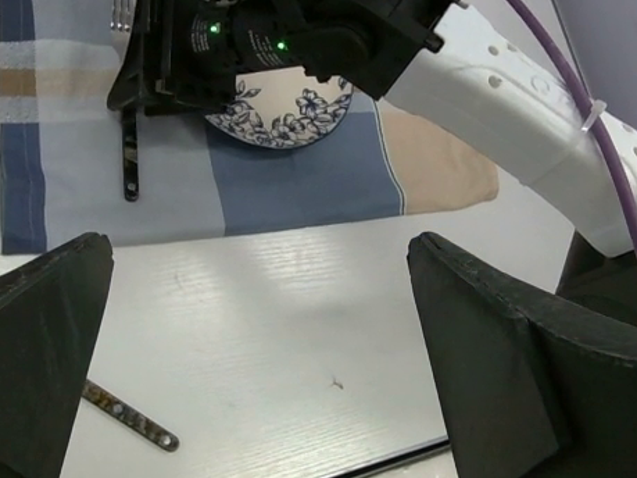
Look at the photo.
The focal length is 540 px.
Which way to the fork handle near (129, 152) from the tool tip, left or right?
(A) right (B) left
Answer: (B) left
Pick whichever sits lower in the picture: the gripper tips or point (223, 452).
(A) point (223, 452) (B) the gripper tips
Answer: (A) point (223, 452)
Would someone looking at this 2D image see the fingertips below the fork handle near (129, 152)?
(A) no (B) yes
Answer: (B) yes
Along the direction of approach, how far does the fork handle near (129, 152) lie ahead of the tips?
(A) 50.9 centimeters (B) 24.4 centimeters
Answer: (B) 24.4 centimeters
